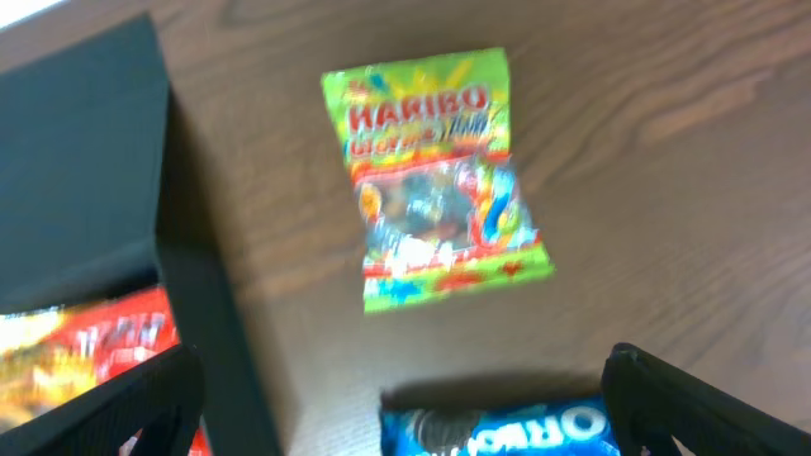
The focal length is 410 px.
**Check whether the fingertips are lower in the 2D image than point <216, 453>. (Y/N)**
N.

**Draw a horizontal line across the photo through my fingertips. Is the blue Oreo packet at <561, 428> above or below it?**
The blue Oreo packet at <561, 428> appears below the fingertips in the photo.

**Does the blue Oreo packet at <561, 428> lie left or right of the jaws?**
Should be right.

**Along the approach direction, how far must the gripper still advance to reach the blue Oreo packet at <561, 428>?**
11.6 cm along the approach axis.

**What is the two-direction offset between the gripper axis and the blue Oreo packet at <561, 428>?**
It's 10.4 cm to the right and 15.9 cm down.

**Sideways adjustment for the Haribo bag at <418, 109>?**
I'd say 1.1 cm to the right.

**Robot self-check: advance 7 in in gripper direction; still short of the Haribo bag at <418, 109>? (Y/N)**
Y.

